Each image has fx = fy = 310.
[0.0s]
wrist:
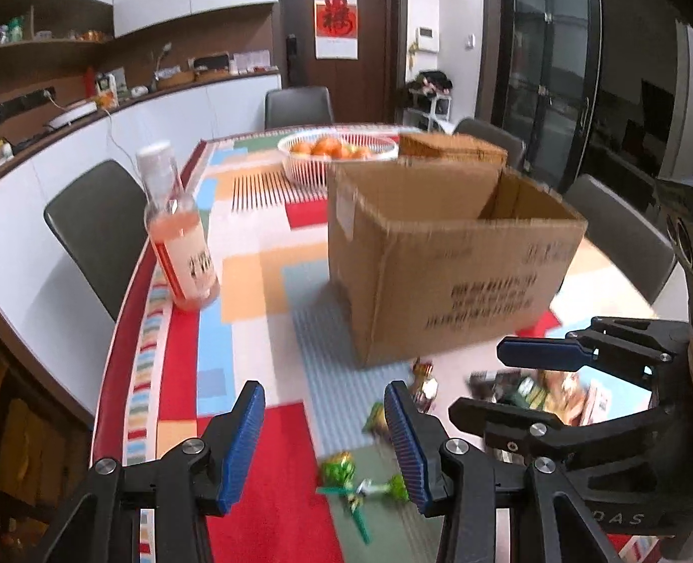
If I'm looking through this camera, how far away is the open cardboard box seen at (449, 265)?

~8.6 inches

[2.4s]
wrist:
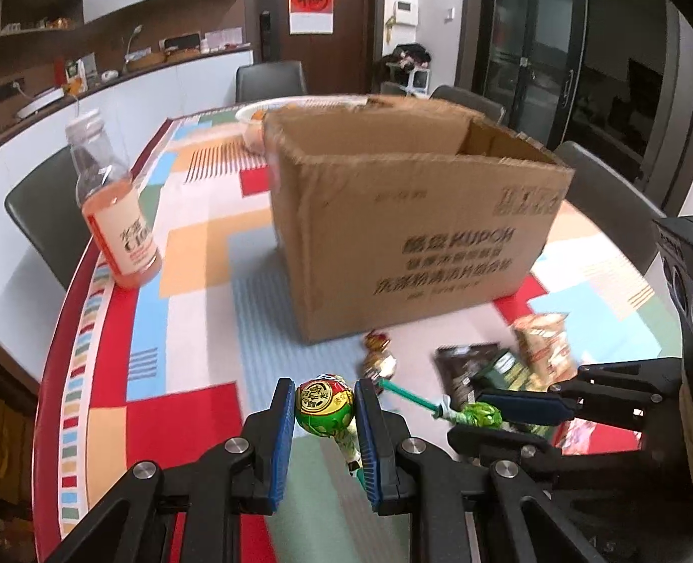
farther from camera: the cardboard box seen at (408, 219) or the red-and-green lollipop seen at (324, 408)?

the cardboard box

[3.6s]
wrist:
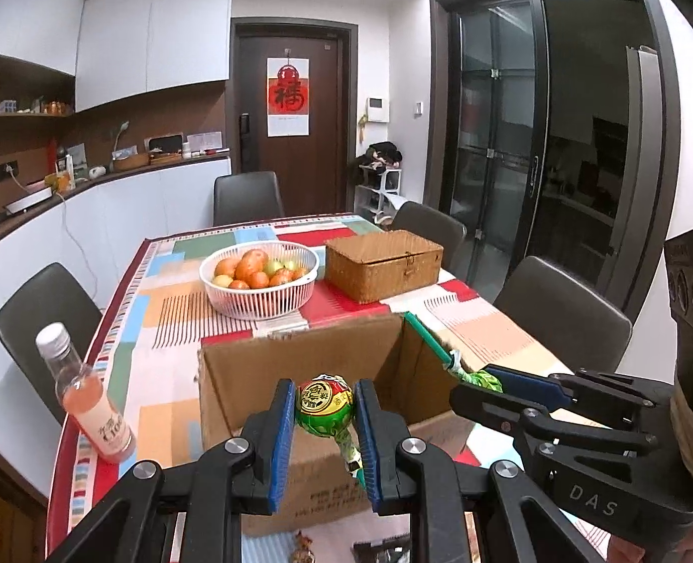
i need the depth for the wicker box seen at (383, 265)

~24.7 inches

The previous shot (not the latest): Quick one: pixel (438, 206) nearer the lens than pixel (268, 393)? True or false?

true

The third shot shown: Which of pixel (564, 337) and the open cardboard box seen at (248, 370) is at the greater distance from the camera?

pixel (564, 337)

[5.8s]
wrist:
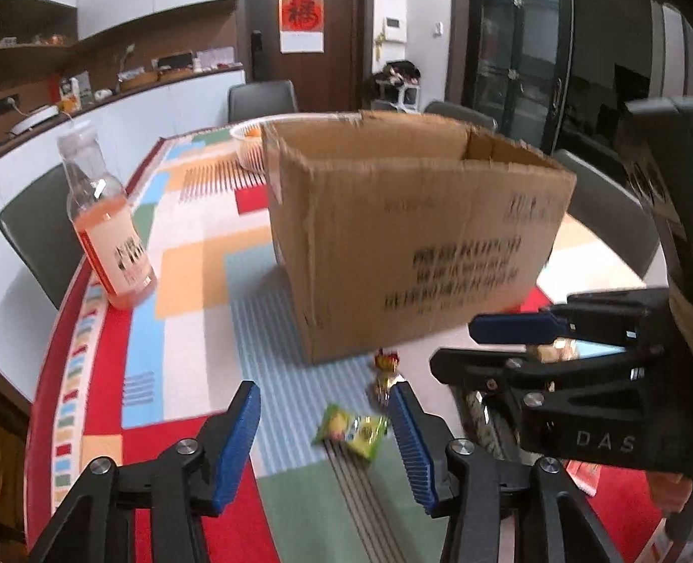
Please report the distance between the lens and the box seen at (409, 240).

~6.9 inches

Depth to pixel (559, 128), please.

~45.0 inches

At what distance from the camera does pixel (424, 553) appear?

~5.0 inches

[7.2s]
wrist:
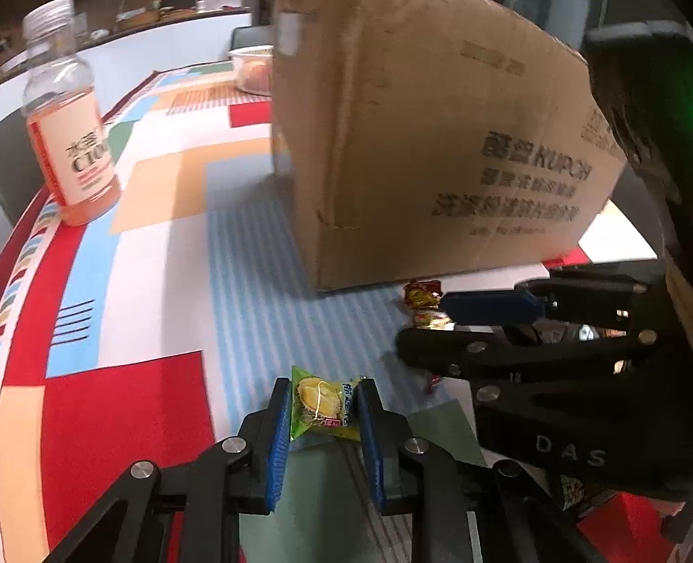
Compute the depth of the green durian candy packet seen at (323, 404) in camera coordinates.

~4.2 inches

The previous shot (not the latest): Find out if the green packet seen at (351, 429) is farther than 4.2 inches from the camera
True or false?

true

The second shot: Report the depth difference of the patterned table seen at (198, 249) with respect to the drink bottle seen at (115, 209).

~4.1 inches

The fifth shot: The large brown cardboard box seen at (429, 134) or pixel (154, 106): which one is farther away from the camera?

pixel (154, 106)

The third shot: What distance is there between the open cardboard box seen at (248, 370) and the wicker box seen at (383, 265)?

~15.5 inches

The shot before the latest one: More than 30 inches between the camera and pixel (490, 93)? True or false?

true

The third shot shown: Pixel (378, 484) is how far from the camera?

~2.7 inches

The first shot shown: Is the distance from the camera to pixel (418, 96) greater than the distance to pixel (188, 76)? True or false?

true

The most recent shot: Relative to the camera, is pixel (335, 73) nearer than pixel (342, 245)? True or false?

true

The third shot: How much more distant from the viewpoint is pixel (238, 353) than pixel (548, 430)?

~7.4 inches

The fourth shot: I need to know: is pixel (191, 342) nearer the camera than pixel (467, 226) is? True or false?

false

